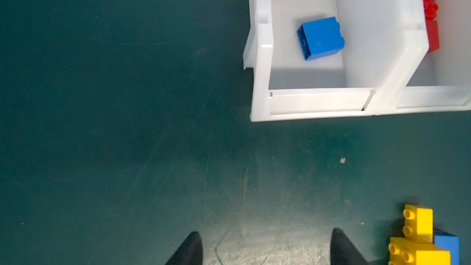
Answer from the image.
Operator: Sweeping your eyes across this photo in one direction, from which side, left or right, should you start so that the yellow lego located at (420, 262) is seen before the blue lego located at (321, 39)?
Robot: right
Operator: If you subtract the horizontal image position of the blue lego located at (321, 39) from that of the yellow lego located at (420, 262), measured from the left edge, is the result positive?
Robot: yes
